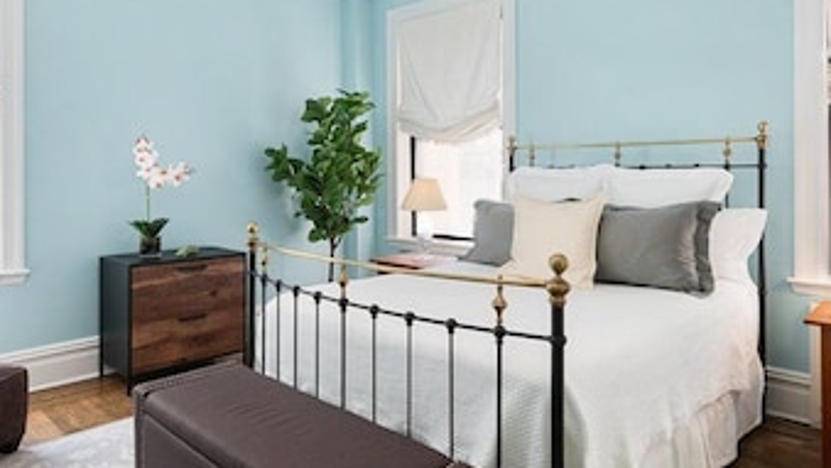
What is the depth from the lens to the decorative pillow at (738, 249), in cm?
307.6
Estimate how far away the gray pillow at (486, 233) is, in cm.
350.0
